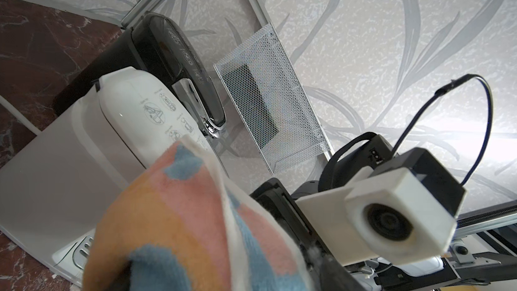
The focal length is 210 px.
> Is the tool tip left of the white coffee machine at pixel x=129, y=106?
No
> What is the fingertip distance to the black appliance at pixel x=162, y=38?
11.9in
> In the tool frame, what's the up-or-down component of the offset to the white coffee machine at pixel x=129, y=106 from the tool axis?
1.4in up
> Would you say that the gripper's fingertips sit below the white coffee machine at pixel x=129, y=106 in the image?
Yes
